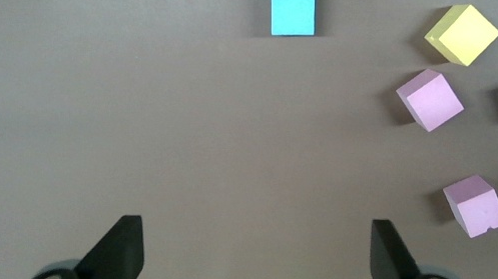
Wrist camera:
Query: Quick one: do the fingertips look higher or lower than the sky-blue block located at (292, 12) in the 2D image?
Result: Lower.
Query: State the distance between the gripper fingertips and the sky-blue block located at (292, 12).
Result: About 40.3cm.
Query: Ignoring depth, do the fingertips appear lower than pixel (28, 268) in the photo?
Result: No.
